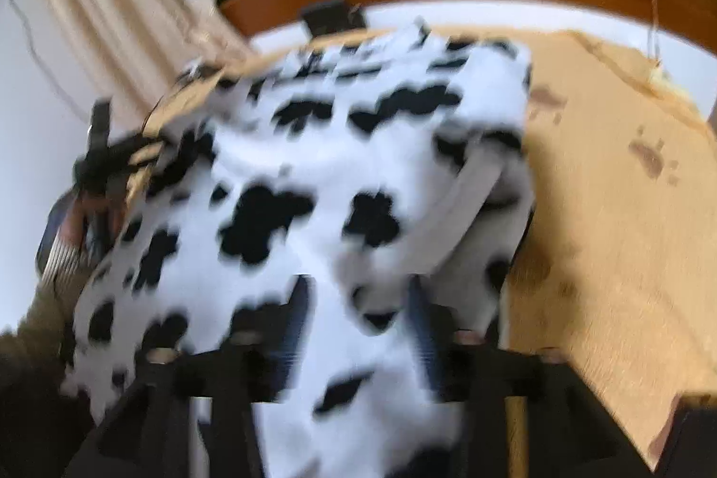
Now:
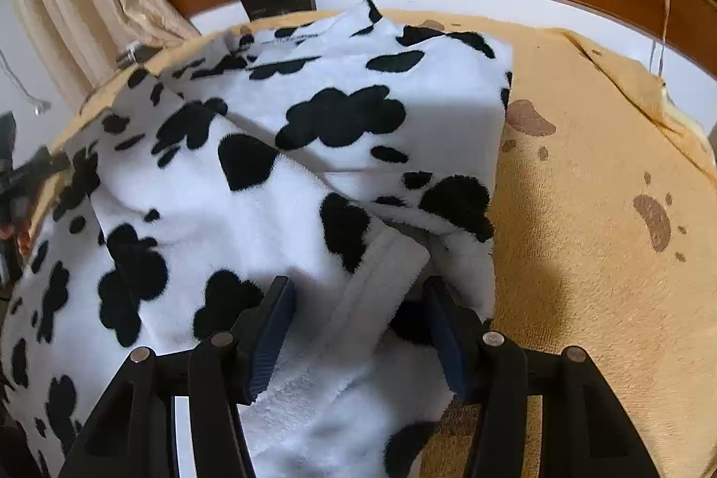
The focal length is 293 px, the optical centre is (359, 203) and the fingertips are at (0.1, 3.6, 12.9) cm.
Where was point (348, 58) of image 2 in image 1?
[413, 65]
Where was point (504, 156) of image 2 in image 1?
[528, 123]
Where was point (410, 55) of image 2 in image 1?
[458, 61]
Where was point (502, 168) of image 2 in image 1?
[527, 130]
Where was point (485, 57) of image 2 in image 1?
[510, 60]
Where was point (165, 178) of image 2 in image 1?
[297, 141]
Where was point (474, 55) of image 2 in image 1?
[502, 60]
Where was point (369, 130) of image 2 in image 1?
[441, 103]
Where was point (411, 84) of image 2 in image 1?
[462, 79]
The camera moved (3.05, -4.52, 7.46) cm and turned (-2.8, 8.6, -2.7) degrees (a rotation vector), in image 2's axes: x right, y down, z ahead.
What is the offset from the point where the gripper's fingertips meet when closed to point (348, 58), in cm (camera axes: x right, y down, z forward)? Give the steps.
In image 1: (413, 65)
Lens distortion: too large to triangulate
Depth by eye ≈ 21.1 cm
Right of the camera ≈ -0.9 cm
Down from the camera ≈ -11.5 cm
Offset = (right, down, depth) - fingertips = (-0.9, -11.5, 21.1) - (0.1, 3.6, 12.9) = (-1.0, -15.1, 8.2) cm
If I closed now, would that point be between the fingertips? no
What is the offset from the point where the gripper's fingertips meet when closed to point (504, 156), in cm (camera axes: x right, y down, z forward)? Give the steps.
In image 1: (528, 123)
Lens distortion: too large to triangulate
Depth by eye ≈ 16.1 cm
Right of the camera ≈ 8.8 cm
Down from the camera ≈ -2.9 cm
Offset = (right, down, depth) - fingertips = (8.8, -2.9, 16.1) - (0.1, 3.6, 12.9) = (8.7, -6.5, 3.2) cm
If I closed now, would that point be between the fingertips? no
